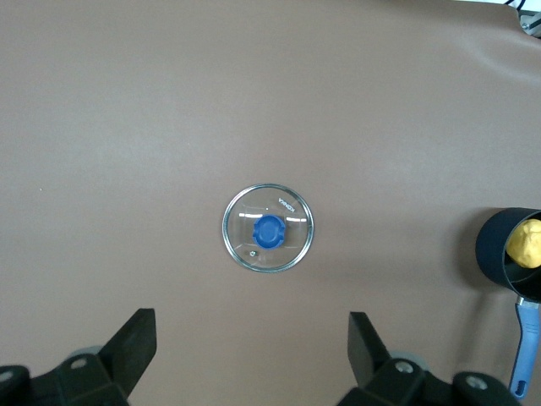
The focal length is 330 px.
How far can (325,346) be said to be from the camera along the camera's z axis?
25.65 inches

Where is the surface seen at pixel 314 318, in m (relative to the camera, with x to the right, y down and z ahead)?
(0.081, 0.221, 0.646)

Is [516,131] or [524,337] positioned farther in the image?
[516,131]

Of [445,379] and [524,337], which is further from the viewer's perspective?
[445,379]

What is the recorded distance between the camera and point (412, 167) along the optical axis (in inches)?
24.89

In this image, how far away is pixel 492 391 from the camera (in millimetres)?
94

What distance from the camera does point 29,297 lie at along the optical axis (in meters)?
0.619

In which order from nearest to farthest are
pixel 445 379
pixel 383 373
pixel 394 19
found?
pixel 383 373 < pixel 394 19 < pixel 445 379

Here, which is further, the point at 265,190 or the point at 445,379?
the point at 445,379

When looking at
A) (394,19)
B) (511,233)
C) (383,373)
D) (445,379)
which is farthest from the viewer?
(445,379)

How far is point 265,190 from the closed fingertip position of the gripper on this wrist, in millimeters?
468

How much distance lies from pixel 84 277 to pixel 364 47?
68.5 cm

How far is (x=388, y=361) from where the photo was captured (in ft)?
0.374

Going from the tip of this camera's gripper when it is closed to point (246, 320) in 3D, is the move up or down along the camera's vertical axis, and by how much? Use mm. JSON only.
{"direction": "down", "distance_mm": 160}

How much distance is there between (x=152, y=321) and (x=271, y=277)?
1.620 feet

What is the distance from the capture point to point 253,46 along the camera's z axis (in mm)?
602

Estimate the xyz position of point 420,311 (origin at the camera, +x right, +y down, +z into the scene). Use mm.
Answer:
(296, 211, 655)

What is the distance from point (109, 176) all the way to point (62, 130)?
0.118m

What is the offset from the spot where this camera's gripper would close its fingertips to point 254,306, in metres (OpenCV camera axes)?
(-0.025, 0.133, 0.475)

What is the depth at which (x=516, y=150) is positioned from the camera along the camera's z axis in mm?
639

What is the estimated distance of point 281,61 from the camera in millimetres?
606

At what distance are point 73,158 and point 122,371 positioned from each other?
594mm

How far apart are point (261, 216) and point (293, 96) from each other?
23.2 cm

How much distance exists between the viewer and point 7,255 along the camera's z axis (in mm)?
611

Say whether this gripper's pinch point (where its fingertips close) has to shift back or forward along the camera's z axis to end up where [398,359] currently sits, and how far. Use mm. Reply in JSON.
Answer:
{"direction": "back", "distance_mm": 54}

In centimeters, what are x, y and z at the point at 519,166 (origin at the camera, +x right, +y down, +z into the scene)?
(48.7, -8.0, 64.2)

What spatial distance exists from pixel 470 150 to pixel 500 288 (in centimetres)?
28.8
